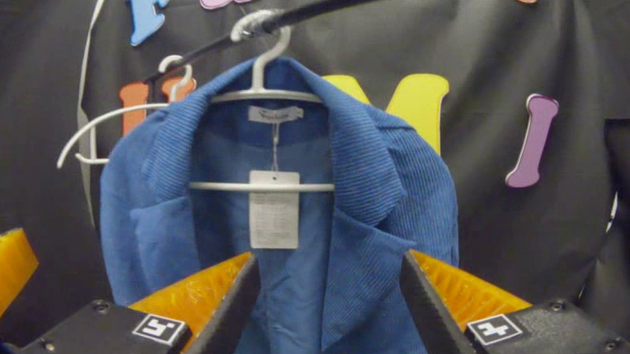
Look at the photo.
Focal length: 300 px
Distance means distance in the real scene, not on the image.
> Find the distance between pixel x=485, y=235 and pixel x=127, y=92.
123.7cm.
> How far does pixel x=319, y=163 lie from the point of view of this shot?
29.3cm.
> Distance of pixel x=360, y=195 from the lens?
24.9cm.
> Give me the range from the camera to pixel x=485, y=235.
75.6cm.
